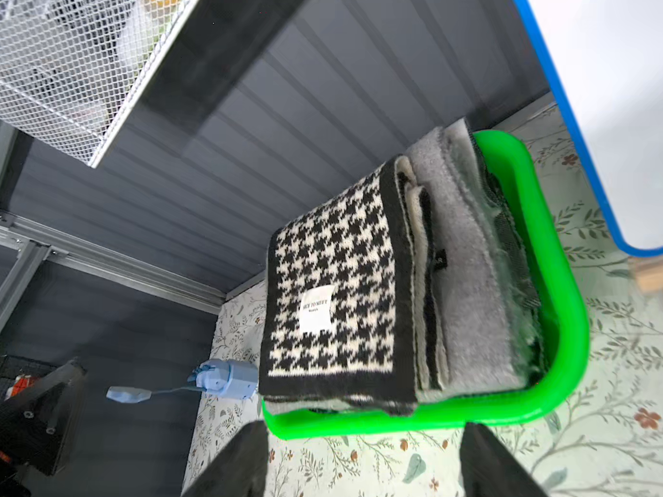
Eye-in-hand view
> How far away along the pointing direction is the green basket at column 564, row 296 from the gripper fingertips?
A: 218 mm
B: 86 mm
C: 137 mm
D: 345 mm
C
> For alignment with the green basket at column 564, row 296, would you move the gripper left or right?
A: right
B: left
A
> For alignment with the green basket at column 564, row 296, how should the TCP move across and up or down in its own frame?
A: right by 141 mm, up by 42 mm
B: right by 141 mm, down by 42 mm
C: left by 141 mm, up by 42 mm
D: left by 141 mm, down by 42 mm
B
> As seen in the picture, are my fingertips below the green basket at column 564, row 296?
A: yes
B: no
A
